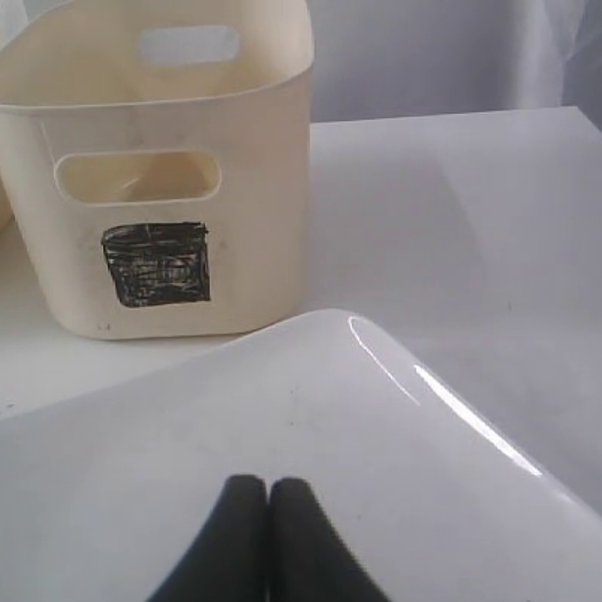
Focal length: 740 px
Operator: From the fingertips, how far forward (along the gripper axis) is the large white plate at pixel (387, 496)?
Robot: About 17.4 cm, forward only.
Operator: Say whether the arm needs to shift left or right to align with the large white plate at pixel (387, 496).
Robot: Right, judging by the image.
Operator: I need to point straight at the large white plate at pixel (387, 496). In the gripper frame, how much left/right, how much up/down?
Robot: It's 5.6 cm to the right and 10.9 cm down.
